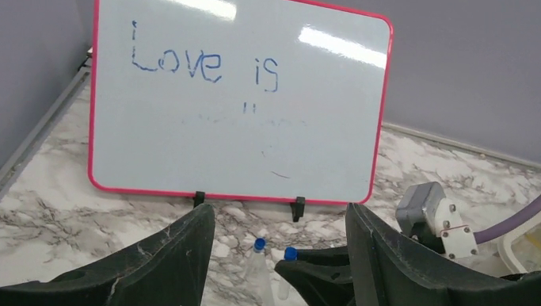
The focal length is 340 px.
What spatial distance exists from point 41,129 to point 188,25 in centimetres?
30.0

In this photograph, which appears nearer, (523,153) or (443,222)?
(443,222)

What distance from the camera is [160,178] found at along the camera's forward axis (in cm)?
49.6

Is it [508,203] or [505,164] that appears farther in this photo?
[505,164]

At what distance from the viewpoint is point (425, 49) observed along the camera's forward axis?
0.634m

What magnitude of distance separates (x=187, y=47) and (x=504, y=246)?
49.9cm

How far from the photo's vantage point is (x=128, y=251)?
0.094 meters

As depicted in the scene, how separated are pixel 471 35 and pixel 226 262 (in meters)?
0.575

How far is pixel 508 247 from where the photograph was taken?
41.5 centimetres

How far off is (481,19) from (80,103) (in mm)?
705

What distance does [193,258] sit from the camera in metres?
0.115

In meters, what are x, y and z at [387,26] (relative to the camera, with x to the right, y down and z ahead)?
(0.179, -0.192, 0.516)

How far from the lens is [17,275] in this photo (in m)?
0.416

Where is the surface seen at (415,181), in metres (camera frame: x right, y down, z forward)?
(0.291, 0.056, 0.664)

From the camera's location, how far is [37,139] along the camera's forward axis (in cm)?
56.0

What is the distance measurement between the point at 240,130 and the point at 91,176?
21.0 centimetres

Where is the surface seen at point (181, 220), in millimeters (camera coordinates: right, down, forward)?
(-30, 23, 120)

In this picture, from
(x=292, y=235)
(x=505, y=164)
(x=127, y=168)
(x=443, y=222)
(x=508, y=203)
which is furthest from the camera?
(x=505, y=164)

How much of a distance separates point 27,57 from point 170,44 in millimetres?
240

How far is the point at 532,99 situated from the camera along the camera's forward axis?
68.1 cm

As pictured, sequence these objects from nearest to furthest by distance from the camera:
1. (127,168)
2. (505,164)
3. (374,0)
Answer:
(127,168) < (374,0) < (505,164)

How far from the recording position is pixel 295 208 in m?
0.526

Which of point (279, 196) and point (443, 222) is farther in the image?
point (279, 196)
